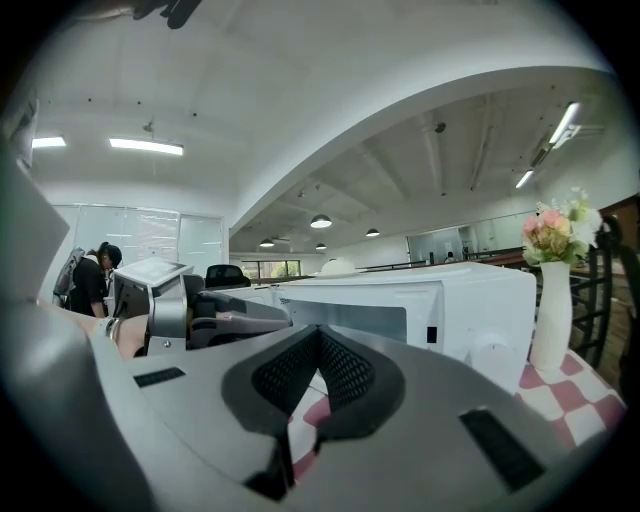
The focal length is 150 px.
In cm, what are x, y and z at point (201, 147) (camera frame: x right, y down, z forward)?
(-235.8, -210.6, 214.5)

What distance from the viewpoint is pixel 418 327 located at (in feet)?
0.52

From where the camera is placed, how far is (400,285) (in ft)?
0.58

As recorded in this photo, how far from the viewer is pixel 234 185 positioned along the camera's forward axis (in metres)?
3.20

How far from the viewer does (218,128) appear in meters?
1.87

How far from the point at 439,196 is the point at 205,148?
22.103ft

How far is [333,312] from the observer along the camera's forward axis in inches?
20.63

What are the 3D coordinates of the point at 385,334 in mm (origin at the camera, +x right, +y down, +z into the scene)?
(210, 262, 436)

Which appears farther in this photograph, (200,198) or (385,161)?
(385,161)

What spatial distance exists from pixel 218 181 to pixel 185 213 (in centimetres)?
106.4

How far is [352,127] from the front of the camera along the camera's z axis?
1035mm

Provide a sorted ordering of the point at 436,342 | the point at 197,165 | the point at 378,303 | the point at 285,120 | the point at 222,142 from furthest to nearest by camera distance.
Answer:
the point at 197,165 > the point at 222,142 > the point at 285,120 > the point at 378,303 > the point at 436,342

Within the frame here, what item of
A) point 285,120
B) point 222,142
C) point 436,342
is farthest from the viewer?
point 222,142

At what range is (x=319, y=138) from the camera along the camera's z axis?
1.29 metres

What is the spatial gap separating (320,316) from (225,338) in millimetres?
412

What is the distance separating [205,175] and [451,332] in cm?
441.0

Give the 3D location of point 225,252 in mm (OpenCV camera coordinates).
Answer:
(-2154, -33, 3085)

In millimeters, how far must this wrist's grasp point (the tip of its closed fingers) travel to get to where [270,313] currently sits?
66

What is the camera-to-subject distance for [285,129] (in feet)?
5.74

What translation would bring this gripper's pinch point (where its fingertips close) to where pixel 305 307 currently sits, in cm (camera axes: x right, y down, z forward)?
(-3.9, 10.9, 33.3)

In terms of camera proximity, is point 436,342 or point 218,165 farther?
point 218,165

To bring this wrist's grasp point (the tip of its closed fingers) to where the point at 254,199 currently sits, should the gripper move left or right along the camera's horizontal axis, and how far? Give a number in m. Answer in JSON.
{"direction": "left", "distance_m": 1.073}

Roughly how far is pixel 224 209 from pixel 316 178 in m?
2.33

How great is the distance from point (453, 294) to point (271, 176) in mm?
2280

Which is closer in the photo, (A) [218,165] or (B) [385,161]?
(A) [218,165]

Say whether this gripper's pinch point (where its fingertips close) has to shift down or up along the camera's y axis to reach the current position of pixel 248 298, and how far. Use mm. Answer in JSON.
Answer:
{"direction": "down", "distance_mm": 46}

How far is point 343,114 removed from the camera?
43.22 inches
